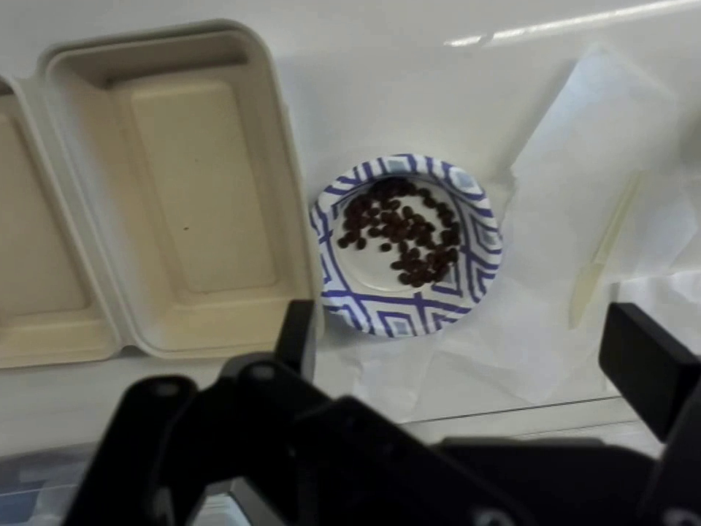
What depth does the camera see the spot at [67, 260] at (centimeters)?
43.4 cm
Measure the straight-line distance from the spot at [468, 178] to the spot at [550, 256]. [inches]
4.6 in
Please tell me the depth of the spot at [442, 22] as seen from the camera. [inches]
14.4 in
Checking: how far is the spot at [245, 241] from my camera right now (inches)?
16.8 in
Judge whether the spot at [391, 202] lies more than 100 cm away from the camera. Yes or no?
No
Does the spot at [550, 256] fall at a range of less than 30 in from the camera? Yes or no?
Yes
